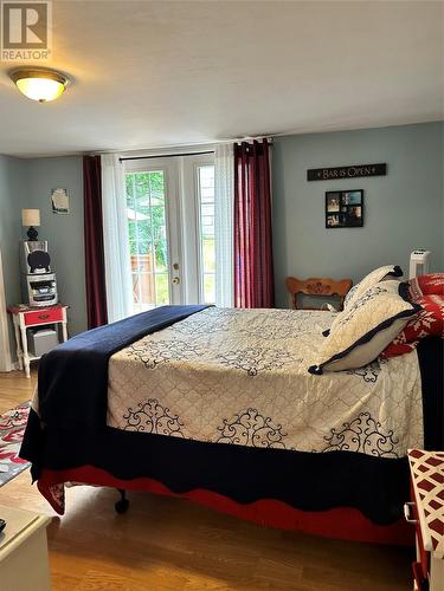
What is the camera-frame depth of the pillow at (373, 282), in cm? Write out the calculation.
Edges: (342, 303), (401, 268)
Real size across the line of sight ≈ 40.0 cm
Apparent size = √((401 − 342)² + (303 − 268)²) = 69 px
Focal length ≈ 430 px
Distance from the camera = focal length × real size / apparent size = 430 × 40.0 / 69 = 249.3 cm
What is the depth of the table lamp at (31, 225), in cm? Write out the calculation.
Edges: (31, 208), (31, 241)
Real size across the line of sight ≈ 34.5 cm
Apparent size = 241 − 208 = 33 px
Distance from the camera = focal length × real size / apparent size = 430 × 34.5 / 33 = 449.5 cm
